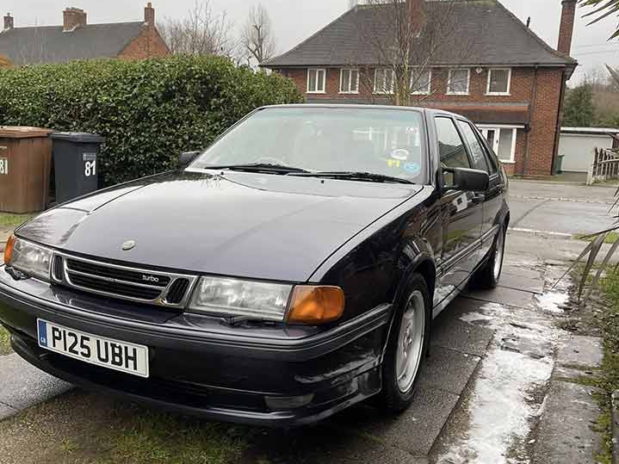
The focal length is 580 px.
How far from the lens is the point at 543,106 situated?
26.7 meters

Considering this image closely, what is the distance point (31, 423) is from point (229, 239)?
134cm

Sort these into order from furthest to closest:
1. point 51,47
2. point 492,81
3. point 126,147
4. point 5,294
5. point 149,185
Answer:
point 51,47 → point 492,81 → point 126,147 → point 149,185 → point 5,294

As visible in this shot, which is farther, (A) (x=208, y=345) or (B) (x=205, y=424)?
(B) (x=205, y=424)

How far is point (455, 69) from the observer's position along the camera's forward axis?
2326 cm

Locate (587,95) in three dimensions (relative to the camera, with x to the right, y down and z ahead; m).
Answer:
(17.32, -8.54, 36.43)

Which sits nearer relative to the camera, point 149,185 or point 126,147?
point 149,185

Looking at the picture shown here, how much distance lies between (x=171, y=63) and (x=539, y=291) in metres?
5.38

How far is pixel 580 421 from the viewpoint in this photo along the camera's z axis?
9.83 feet

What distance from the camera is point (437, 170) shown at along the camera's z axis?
3.37m

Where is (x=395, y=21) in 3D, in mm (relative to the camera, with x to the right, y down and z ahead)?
(2824, -6930, 18930)

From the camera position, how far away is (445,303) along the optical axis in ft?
11.8

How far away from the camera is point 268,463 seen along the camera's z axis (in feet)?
8.10

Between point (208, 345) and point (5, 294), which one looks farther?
point (5, 294)

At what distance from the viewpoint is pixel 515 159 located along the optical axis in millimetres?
27214

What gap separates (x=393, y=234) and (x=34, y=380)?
2063 mm

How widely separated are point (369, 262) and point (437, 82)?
22837 mm

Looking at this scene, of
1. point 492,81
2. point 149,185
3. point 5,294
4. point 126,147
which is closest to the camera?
point 5,294

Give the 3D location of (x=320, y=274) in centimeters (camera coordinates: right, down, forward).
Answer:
(4, 15, 212)

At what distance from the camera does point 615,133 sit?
15.0 feet

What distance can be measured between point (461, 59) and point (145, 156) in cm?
1820

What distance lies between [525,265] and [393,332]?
4.55 metres

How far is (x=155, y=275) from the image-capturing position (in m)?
2.21
